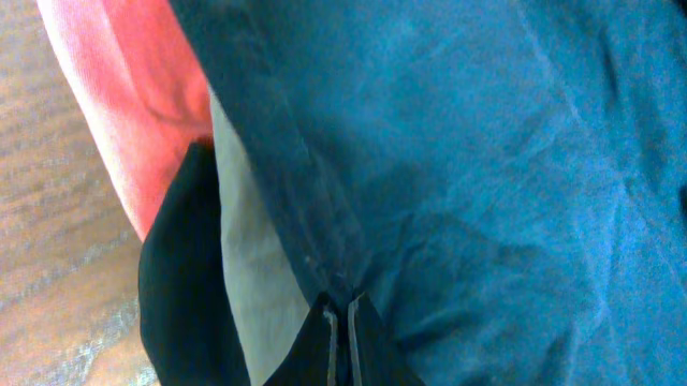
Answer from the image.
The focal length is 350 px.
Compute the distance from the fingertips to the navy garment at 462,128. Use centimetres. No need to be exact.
About 13 centimetres from the navy garment at 462,128.
